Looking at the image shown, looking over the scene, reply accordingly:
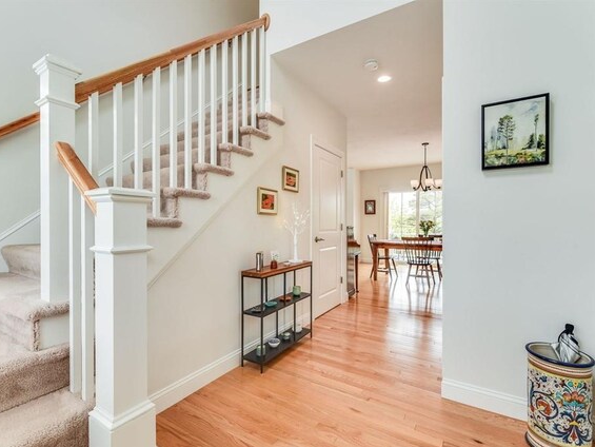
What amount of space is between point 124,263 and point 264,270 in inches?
56.4

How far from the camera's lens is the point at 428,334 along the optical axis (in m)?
3.01

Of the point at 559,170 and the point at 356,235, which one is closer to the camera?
the point at 559,170

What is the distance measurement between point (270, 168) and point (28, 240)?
1.92m

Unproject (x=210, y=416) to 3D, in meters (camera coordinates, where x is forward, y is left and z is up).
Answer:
(1.74, 0.50, -1.11)

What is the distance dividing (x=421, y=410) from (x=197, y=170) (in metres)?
2.04

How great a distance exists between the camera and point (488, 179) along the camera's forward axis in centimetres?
183

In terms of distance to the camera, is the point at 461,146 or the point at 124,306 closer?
the point at 124,306

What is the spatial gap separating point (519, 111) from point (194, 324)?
7.72 ft

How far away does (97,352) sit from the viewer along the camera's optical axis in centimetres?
109

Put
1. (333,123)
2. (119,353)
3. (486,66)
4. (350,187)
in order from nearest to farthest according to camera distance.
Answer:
1. (119,353)
2. (486,66)
3. (333,123)
4. (350,187)

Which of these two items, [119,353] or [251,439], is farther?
[251,439]

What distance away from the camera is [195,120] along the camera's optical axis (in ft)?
9.67

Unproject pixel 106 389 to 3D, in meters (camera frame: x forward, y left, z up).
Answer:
(1.06, 0.67, -0.59)

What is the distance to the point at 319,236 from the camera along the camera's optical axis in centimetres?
359

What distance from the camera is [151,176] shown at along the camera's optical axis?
219 centimetres

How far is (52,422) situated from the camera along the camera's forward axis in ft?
3.48

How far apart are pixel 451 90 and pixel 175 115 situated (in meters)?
1.74

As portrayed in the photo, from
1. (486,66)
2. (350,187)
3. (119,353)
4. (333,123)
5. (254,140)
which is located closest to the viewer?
(119,353)

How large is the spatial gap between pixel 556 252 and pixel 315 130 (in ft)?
8.18

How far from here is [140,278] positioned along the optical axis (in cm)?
114

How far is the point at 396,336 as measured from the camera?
9.69ft

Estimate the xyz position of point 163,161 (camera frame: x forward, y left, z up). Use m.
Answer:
(2.42, 1.07, 0.49)
